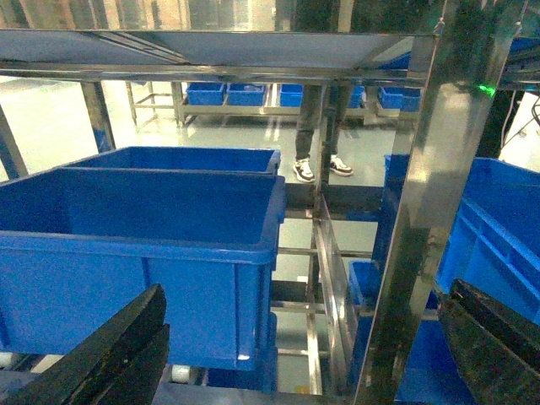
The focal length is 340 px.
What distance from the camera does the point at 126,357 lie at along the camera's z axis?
0.254 ft

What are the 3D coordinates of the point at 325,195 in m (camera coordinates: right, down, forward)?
(0.148, -0.050, 1.053)

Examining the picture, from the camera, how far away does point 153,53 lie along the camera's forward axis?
1.217 ft

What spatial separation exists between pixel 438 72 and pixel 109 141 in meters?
1.03

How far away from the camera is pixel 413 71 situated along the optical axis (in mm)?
198

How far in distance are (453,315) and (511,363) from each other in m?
0.02

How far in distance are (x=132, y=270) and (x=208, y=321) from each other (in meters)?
0.10

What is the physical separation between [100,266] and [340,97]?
0.75 metres

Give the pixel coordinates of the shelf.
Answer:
[422, 212]

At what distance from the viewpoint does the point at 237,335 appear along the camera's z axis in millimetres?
403

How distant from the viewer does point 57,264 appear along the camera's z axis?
0.38 m

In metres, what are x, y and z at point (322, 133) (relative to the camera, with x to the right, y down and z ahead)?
(0.126, -0.216, 0.945)

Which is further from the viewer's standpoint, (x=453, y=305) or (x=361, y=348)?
(x=361, y=348)

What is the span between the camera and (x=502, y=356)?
0.08 m

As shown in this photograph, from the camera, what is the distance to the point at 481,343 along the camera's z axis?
3.35 inches

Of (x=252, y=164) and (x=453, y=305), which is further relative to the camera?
(x=252, y=164)

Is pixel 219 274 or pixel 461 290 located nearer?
pixel 461 290

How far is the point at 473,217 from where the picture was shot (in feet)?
1.55
